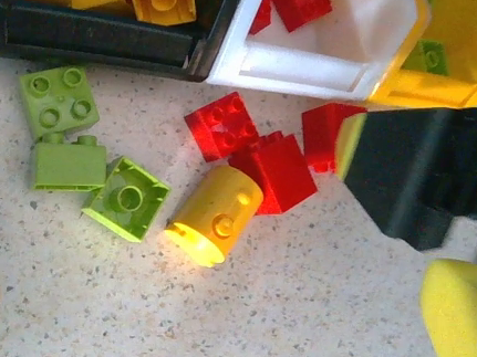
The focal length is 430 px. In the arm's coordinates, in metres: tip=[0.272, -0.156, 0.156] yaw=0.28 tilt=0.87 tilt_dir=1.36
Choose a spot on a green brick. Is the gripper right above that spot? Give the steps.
Green brick: pixel (126, 198)
Spot straight below the gripper: (68, 257)
Gap right in the image ≈ 0.023 m
Gap up in the image ≈ 0.029 m
Image right, in the arm's axes = (cos(yaw), sin(yaw)) = (cos(0.28), sin(0.28)) = (0.961, 0.276)
Image up, in the arm's axes = (-sin(yaw), cos(yaw)) = (-0.276, 0.961)
Move = gap right × image right + gap up × image up = 0.023 × (0.961, 0.276) + 0.029 × (-0.276, 0.961) = (0.014, 0.034) m
Goal = tip + move = (0.272, -0.156) + (0.014, 0.034) = (0.286, -0.122) m
Length of the move = √(0.014² + 0.034²) = 0.037 m
Lined up (within 0.02 m)? 0.037 ≥ 0.02, so no
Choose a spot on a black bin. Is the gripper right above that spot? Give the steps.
Black bin: pixel (102, 40)
Spot straight below the gripper: (68, 257)
Gap right in the image ≈ -0.001 m
Gap up in the image ≈ 0.103 m
Image right, in the arm's axes = (cos(yaw), sin(yaw)) = (cos(0.28), sin(0.28)) = (0.961, 0.276)
Image up, in the arm's axes = (-sin(yaw), cos(yaw)) = (-0.276, 0.961)
Move = gap right × image right + gap up × image up = -0.001 × (0.961, 0.276) + 0.103 × (-0.276, 0.961) = (-0.029, 0.099) m
Goal = tip + move = (0.272, -0.156) + (-0.029, 0.099) = (0.243, -0.057) m
Length of the move = √((-0.029)² + 0.099²) = 0.103 m
Lined up (within 0.02 m)? 0.103 ≥ 0.02, so no
